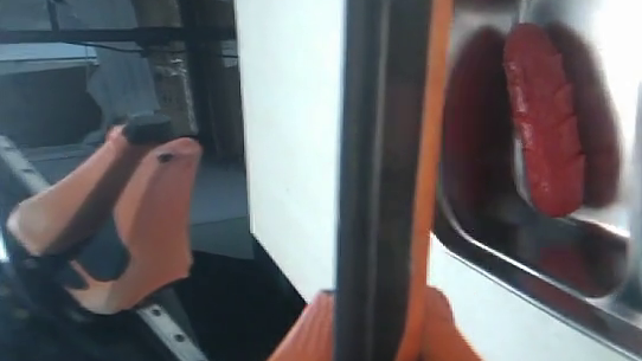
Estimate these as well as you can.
is the red sausage thinner than 6 centimetres across

yes

wondering how long the red sausage is
(Unit: cm) Round it. Spell it out.

ten centimetres

